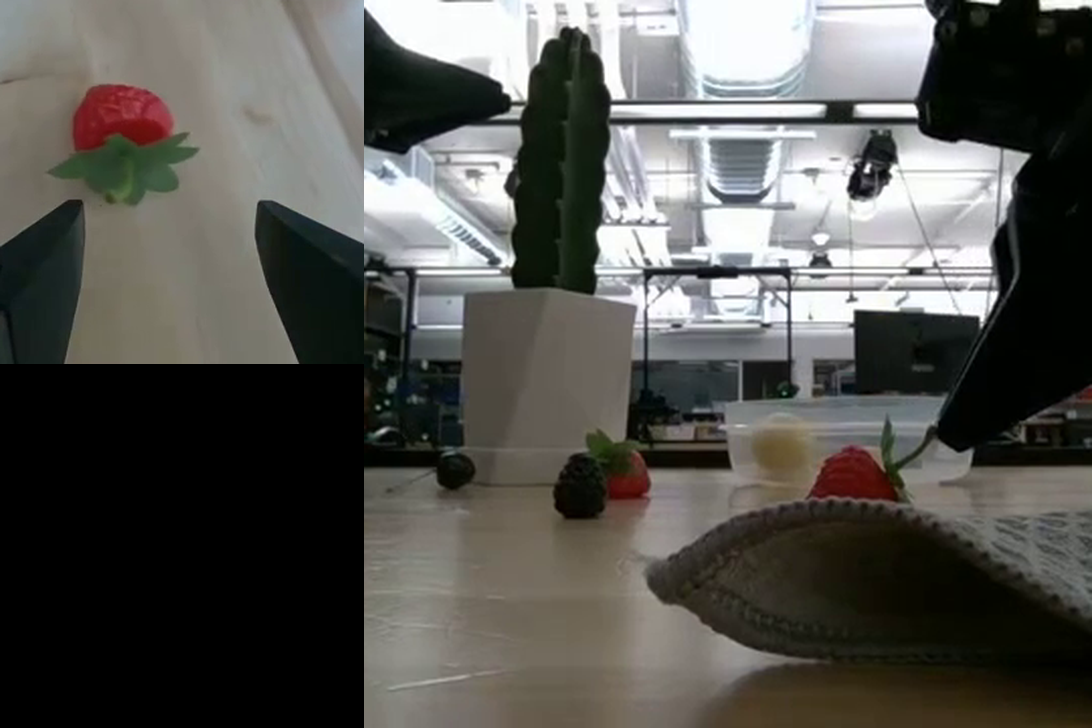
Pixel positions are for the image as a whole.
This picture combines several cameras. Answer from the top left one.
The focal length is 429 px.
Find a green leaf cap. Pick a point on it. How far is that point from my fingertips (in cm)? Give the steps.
Where the fingertips would meet: at (183, 220), depth ≈ 10.9 cm
Green leaf cap: at (128, 165), depth ≈ 12.7 cm
Ahead = object depth − fingertip depth = 12.7 − 10.9 = 1.8 cm
Right of the fingertips ≈ -1.5 cm
Down from the fingertips ≈ -1.3 cm
Distance = √(ahead² + right² + down²) = √(1.8² + (-1.5)² + (-1.3)²) = 2.7 cm
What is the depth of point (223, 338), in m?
0.136
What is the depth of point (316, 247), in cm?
7.7
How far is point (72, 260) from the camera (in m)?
0.092
